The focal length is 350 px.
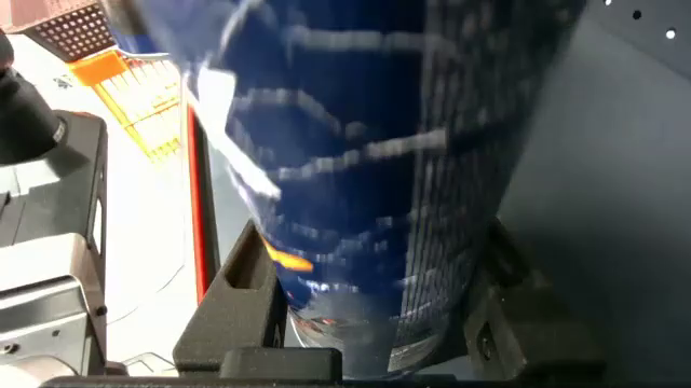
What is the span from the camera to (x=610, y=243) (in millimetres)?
173

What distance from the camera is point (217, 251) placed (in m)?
0.192

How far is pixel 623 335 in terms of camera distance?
0.149 metres

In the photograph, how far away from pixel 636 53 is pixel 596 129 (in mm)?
81

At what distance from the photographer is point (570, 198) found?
18.9 cm

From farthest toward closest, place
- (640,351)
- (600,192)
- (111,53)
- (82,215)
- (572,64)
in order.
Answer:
(111,53), (82,215), (572,64), (600,192), (640,351)

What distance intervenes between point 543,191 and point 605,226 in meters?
0.033

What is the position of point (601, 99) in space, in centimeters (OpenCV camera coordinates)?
(16.8, -6.1, 22.6)

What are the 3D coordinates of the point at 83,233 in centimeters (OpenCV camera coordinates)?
(-25.8, 4.0, 34.6)

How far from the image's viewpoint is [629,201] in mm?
184

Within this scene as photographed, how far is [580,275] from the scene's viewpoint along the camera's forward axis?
0.167 m

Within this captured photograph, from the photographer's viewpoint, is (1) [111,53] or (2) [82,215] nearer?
(2) [82,215]

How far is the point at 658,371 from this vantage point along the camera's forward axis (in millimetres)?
140

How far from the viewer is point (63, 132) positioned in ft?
1.354

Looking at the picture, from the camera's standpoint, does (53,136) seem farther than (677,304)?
Yes

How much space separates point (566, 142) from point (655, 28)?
0.104 meters

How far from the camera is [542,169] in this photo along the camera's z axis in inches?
7.96

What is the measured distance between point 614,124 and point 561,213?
0.257 ft

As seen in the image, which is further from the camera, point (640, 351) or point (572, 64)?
point (572, 64)

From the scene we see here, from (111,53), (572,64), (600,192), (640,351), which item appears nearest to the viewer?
(640,351)

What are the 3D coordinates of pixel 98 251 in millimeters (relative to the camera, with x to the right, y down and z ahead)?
(-254, 61, 363)

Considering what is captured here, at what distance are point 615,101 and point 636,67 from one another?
0.041m

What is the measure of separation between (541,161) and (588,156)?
0.027 meters
